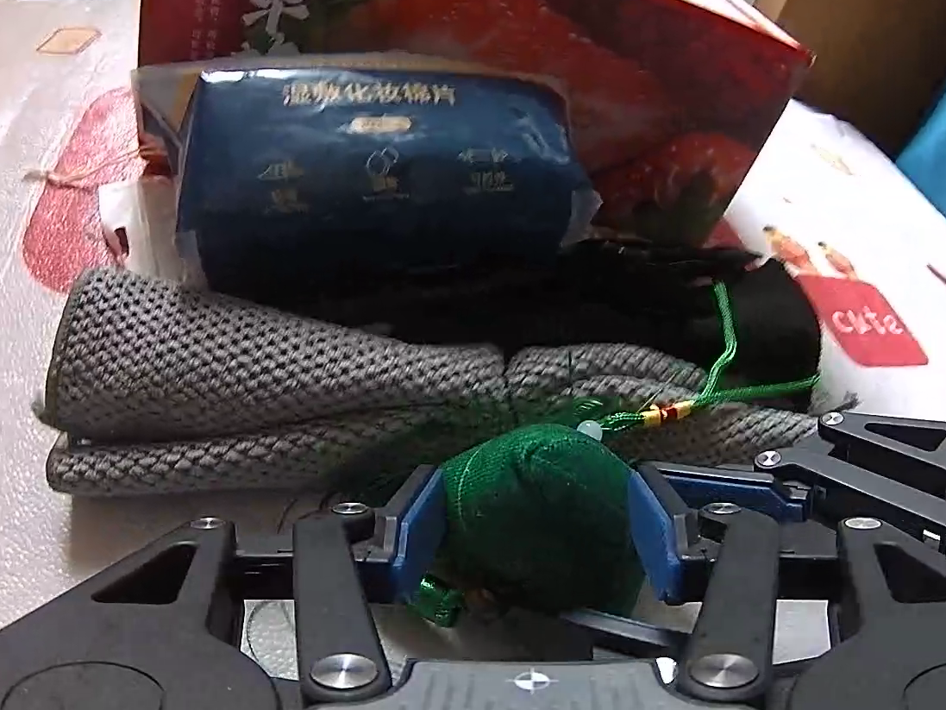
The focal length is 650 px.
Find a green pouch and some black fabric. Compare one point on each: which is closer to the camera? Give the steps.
Green pouch: at (545, 506), depth ≈ 13.2 cm
Black fabric: at (769, 317), depth ≈ 24.0 cm
Comparison: 13.2 < 24.0
Closer to the camera: green pouch
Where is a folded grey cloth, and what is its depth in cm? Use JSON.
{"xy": [269, 386], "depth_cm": 16.0}
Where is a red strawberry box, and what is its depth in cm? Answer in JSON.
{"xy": [528, 32], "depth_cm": 24.7}
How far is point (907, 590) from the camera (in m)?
0.073
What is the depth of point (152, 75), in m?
0.191
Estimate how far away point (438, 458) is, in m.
0.185
